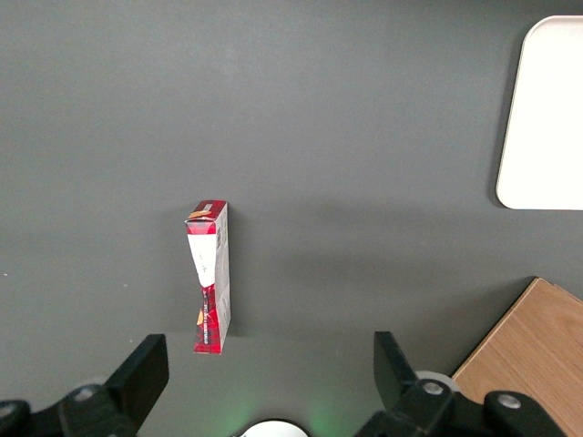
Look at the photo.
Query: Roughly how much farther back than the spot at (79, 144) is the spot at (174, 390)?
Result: 0.137 m
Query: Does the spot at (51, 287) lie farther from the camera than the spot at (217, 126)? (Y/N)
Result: Y
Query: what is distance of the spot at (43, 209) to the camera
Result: 0.563 m
